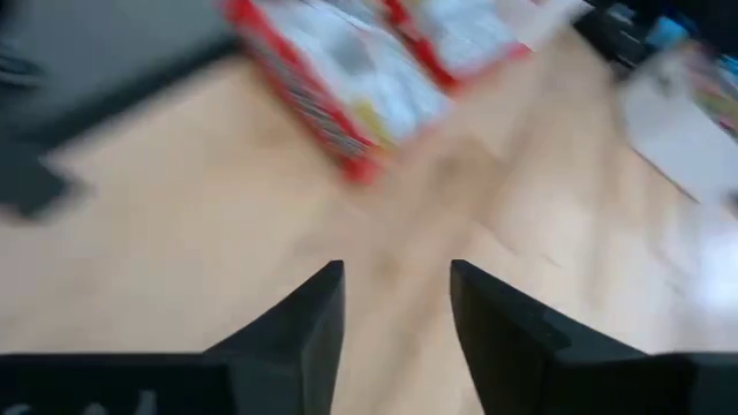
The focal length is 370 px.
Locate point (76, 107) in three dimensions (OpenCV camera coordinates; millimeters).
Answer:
(-141, -50, 179)

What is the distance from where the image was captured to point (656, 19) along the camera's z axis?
1.894 ft

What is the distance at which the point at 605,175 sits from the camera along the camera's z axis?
0.427 meters

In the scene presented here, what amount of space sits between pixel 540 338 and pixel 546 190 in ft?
1.060

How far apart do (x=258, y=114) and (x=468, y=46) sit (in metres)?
0.203

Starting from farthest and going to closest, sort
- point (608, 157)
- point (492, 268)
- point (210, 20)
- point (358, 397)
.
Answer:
1. point (608, 157)
2. point (492, 268)
3. point (210, 20)
4. point (358, 397)

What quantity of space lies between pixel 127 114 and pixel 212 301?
0.106 meters

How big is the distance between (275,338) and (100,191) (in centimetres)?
15.5

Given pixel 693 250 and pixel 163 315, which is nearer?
pixel 163 315

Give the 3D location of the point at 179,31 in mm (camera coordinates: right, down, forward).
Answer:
(-114, -109, 226)

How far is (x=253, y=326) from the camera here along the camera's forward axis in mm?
66

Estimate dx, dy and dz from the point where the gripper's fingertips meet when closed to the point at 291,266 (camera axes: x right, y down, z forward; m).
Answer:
(-0.050, 0.012, 0.089)

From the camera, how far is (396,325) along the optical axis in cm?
21.4

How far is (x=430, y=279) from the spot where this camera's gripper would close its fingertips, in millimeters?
138

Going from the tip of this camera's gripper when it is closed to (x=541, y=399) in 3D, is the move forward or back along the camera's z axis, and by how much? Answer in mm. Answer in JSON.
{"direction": "back", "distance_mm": 47}

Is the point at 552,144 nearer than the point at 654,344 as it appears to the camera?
No

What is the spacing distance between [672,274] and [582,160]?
158 mm

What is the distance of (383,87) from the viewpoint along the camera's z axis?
23.1 centimetres

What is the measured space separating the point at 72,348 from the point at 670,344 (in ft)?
1.497

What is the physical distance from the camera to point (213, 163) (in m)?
0.202

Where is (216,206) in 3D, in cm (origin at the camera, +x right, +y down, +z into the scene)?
(-7.7, -0.1, 19.2)

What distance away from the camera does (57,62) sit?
0.603ft

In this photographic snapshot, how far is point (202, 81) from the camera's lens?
0.220 m

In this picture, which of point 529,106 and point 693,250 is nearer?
point 529,106

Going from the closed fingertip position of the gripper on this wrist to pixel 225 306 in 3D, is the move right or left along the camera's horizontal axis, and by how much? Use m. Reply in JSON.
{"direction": "left", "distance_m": 0.076}

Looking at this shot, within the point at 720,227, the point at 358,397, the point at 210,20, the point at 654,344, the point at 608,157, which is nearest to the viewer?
the point at 358,397

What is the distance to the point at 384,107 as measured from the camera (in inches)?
9.02
